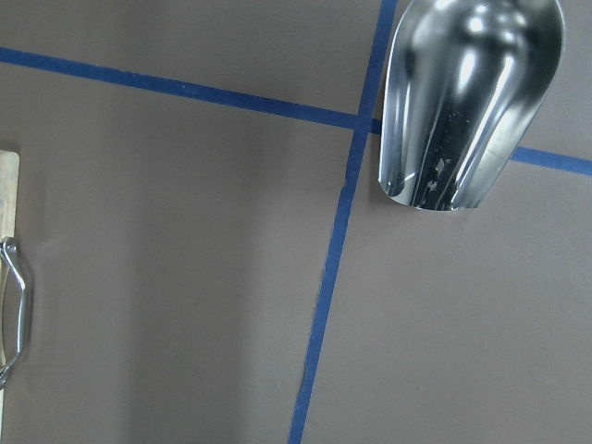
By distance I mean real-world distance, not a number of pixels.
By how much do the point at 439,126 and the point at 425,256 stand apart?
9.2 centimetres

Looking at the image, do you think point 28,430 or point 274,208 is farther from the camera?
point 28,430

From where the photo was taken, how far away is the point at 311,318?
315 millimetres

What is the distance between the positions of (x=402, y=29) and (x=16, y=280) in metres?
0.320

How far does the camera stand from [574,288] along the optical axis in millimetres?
303

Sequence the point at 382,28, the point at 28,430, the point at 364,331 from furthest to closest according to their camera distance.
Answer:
the point at 28,430 > the point at 364,331 > the point at 382,28

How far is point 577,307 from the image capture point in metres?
0.305

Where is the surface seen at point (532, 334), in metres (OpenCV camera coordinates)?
(0.170, 0.082, 0.309)

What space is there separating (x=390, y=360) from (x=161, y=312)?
174 millimetres

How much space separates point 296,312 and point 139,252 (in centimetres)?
12.3

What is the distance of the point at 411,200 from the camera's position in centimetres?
28.8

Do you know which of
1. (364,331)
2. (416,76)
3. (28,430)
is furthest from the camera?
(28,430)

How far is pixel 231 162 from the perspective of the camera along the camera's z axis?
0.990 ft

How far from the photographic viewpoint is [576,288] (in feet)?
0.993

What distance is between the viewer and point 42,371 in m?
0.330

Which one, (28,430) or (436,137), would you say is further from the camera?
(28,430)

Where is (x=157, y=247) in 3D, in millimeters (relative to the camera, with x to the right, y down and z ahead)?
(-102, 20, 313)

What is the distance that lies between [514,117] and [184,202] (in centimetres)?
22.4

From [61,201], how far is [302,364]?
21.4 cm

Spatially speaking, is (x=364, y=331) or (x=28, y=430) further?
(x=28, y=430)

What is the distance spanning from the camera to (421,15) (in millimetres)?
254

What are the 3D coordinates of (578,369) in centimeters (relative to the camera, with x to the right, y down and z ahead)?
(20.5, 10.9, 31.1)

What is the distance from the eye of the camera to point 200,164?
11.92 inches
